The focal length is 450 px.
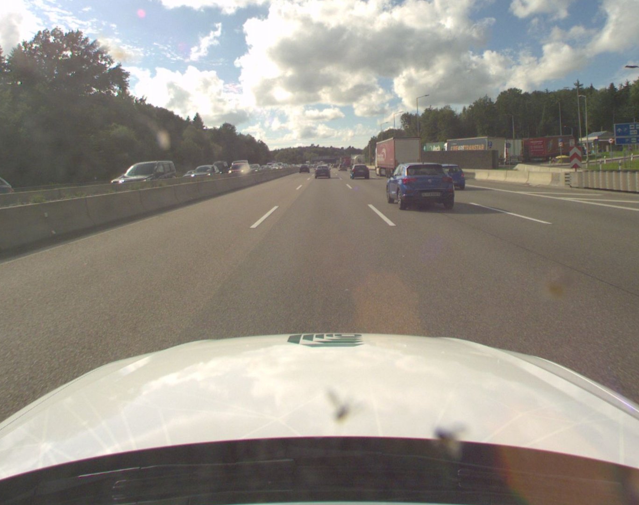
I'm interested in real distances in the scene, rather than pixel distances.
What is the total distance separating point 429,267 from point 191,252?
4217 millimetres

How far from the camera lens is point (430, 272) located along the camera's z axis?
6472mm

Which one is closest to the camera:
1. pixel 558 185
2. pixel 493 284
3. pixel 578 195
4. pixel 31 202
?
pixel 493 284

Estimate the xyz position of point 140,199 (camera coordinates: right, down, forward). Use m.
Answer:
(-6.09, -1.80, 15.34)

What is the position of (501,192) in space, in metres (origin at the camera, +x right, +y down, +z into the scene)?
(8.84, -2.92, 21.90)

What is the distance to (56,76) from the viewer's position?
5997 cm

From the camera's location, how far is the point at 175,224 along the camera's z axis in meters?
12.6

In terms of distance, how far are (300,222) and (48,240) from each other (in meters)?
5.85

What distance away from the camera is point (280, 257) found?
25.2ft

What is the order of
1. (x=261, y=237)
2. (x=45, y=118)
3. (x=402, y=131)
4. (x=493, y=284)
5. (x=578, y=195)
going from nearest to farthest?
(x=493, y=284) → (x=261, y=237) → (x=578, y=195) → (x=402, y=131) → (x=45, y=118)

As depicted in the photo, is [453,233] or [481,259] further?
[453,233]

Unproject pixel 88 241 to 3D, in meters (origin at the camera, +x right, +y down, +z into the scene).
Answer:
(-4.88, -0.25, 9.69)

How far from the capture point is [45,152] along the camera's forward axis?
63.3 meters

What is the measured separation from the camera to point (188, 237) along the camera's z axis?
10071 mm

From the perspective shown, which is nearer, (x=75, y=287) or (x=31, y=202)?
(x=75, y=287)

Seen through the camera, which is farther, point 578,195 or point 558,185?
point 558,185

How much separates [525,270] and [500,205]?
9992mm

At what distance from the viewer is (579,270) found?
630 cm

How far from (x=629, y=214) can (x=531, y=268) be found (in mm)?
7988

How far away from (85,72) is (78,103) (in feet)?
15.5

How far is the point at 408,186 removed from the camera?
13.1 meters

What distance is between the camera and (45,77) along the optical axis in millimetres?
60516

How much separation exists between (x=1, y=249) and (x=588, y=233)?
11.5 metres
